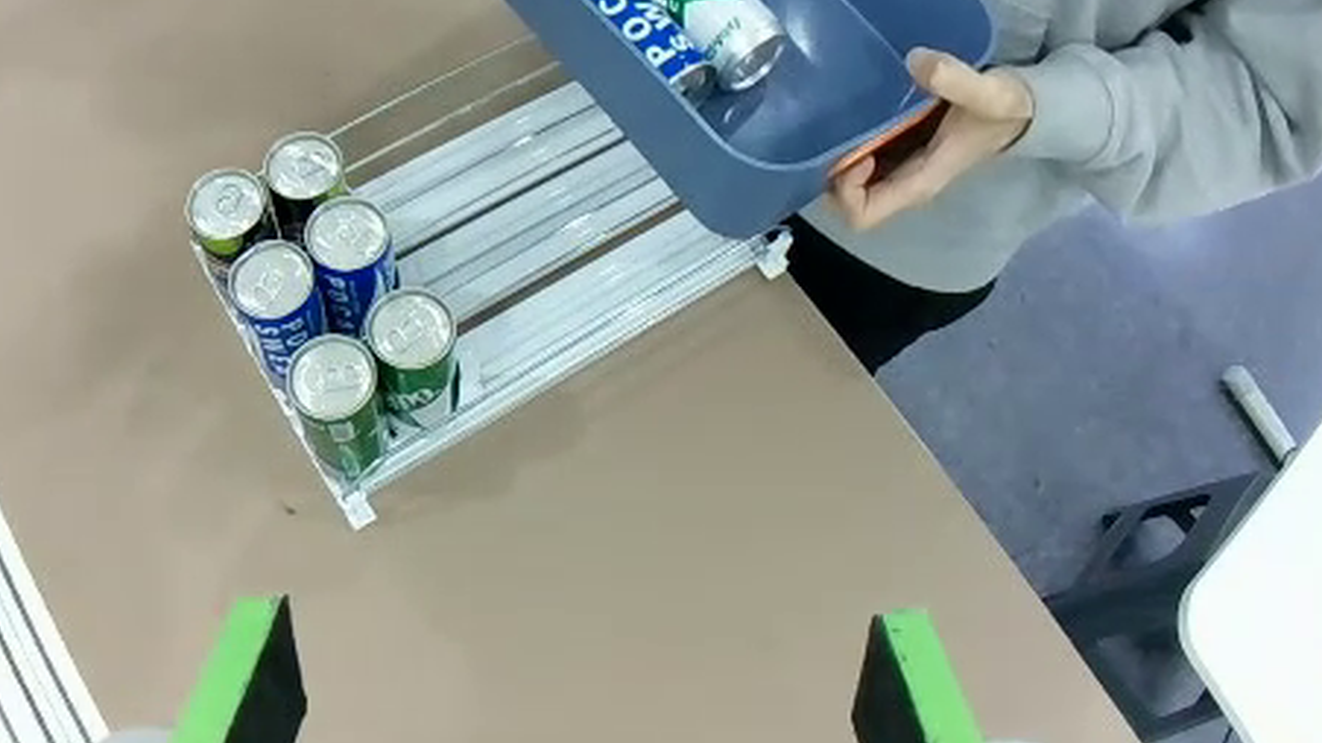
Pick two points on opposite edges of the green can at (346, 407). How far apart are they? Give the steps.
Actual size ≈ 4.7 cm
Endpoints: (297, 414), (378, 404)
Apparent size = √((378 − 297)² + (414 − 404)²) = 82 px
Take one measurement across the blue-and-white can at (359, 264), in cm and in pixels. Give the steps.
Actual size ≈ 4.8 cm
Endpoints: (317, 277), (393, 255)
Apparent size = √((393 − 317)² + (277 − 255)²) = 79 px
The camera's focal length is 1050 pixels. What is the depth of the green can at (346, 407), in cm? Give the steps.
Distance from the camera = focal length × actual size ÷ apparent size = 1050 × 4.7 ÷ 82 = 60.2 cm
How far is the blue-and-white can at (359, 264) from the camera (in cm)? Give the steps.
Distance from the camera = focal length × actual size ÷ apparent size = 1050 × 4.8 ÷ 79 = 63.8 cm
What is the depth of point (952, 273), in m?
0.85
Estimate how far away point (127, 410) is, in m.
0.72
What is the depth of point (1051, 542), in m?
1.68
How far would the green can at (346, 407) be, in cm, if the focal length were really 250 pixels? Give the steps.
Distance from the camera = focal length × actual size ÷ apparent size = 250 × 4.7 ÷ 82 = 14.3 cm
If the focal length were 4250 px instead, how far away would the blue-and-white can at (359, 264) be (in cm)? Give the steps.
Distance from the camera = focal length × actual size ÷ apparent size = 4250 × 4.8 ÷ 79 = 258.2 cm
